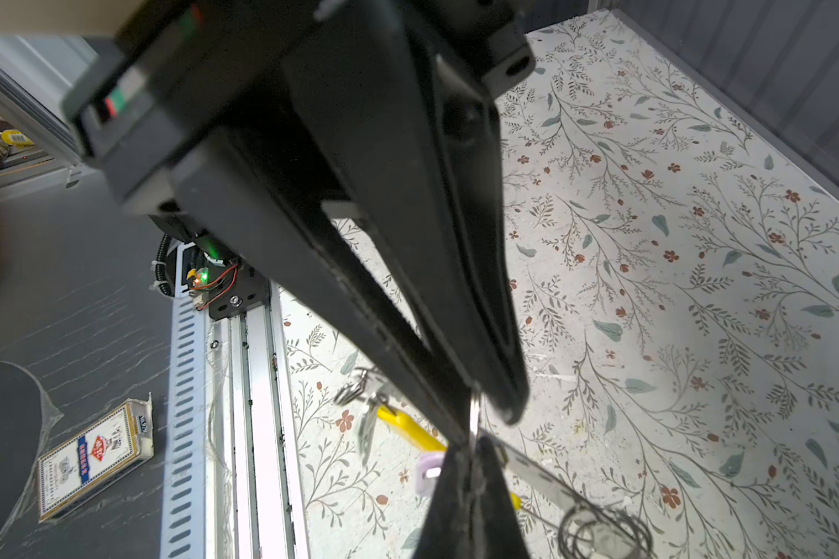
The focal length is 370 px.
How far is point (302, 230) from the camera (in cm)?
7.0
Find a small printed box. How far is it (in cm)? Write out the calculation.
Location: (110, 446)
Edge pixels: (78, 434), (110, 483)
Apparent span = √((110 − 78)² + (483 − 434)²) = 59 px
True span ≈ 5.9 cm
Distance from the camera = focal length × true span ÷ apparent span = 370 × 5.9 ÷ 59 = 37.0 cm
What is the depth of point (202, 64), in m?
0.064
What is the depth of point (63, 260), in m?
0.520
